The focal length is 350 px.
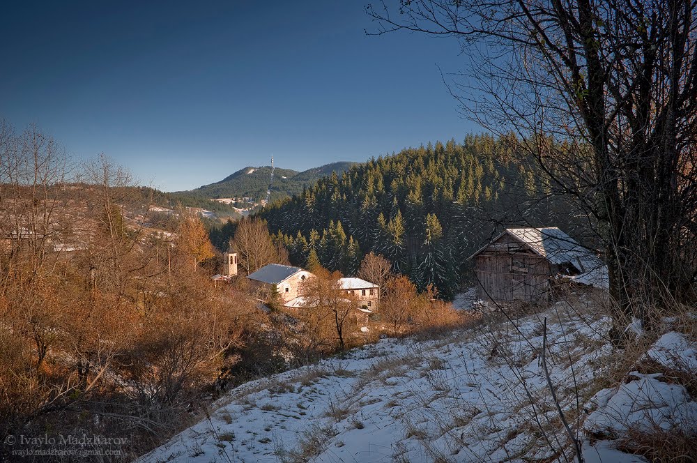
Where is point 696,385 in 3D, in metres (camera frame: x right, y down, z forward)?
(1.81, 0.80, 1.83)

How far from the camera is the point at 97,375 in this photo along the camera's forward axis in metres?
10.5

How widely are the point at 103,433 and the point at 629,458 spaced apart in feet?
30.2

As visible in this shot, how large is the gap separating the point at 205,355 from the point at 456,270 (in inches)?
1445

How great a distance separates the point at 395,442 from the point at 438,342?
5.61 m

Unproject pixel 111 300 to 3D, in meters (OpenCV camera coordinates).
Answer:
(-9.28, 2.68, 13.77)

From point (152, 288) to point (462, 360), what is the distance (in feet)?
53.2

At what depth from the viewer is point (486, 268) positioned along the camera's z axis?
1352cm

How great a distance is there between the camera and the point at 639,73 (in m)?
2.67

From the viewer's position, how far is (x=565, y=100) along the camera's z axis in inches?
115

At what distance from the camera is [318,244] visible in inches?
2406

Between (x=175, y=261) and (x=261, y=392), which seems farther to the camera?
(x=175, y=261)

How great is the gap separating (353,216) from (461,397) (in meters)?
64.8

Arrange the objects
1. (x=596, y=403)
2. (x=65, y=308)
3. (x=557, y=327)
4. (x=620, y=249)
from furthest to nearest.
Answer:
1. (x=65, y=308)
2. (x=557, y=327)
3. (x=620, y=249)
4. (x=596, y=403)

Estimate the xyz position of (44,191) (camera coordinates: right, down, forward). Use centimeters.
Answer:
(-1103, -146, 1279)

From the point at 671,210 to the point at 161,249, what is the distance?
22208mm

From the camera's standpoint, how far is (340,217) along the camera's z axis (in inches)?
2906

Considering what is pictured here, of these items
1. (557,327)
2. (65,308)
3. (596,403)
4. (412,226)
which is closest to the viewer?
(596,403)

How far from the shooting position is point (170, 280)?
1766cm

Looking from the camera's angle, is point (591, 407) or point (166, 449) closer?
point (591, 407)

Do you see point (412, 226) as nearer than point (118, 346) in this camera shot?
No

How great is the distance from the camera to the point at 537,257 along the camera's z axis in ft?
36.8

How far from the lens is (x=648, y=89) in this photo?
2.71 meters
